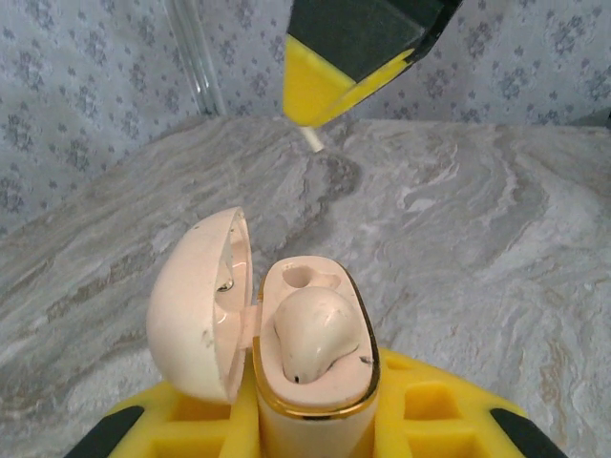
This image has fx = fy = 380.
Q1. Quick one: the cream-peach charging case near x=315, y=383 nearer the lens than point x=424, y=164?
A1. yep

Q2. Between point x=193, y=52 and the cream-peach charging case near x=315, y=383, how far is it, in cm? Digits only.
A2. 83.0

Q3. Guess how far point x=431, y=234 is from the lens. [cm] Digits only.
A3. 37.5

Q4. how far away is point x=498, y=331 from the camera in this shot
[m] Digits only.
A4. 0.278

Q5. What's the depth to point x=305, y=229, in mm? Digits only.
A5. 411

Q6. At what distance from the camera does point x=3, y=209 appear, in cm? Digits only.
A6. 50.5

